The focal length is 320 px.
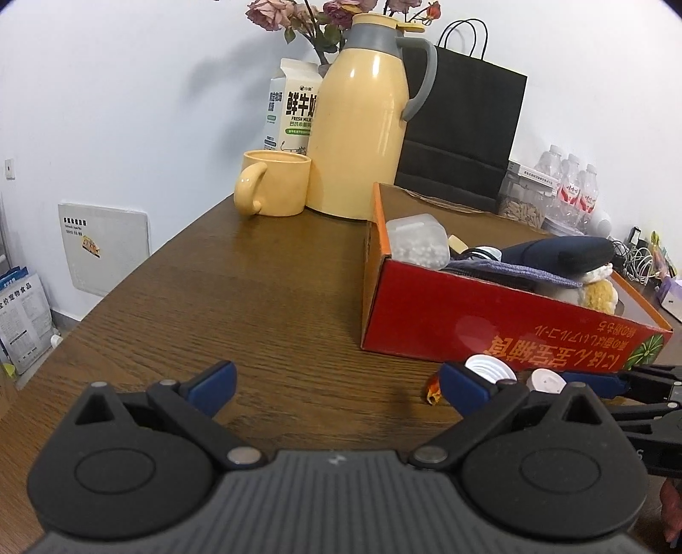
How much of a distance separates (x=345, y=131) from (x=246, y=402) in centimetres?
35.9

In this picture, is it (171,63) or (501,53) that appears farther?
(171,63)

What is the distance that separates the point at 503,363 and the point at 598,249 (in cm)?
12.7

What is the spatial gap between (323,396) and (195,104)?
72.3 centimetres

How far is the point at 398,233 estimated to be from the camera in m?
0.293

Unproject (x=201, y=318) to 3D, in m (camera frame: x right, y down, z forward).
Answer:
(-0.099, 0.024, 0.215)

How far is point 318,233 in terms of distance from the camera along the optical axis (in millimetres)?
386

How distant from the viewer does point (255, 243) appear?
1.097 ft

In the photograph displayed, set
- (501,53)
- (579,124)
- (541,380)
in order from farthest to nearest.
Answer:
(579,124) → (501,53) → (541,380)

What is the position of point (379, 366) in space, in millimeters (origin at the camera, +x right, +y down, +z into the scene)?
(27, 54, 205)

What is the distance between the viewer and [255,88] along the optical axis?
1.914 feet

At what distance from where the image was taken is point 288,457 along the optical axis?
58mm

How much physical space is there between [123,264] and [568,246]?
1044 mm

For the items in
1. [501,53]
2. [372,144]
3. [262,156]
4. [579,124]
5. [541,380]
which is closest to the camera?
[541,380]

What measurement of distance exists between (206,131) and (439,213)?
570 millimetres

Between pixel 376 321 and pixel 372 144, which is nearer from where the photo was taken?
pixel 376 321

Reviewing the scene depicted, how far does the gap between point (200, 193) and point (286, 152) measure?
37.4 centimetres

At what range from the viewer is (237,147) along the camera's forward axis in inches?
25.70

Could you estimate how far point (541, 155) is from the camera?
59.4 centimetres

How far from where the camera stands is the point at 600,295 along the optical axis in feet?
0.752

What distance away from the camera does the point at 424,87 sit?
352 mm

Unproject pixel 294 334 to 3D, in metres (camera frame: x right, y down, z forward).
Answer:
(-0.031, 0.035, 0.219)

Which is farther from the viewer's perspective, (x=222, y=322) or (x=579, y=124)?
(x=579, y=124)
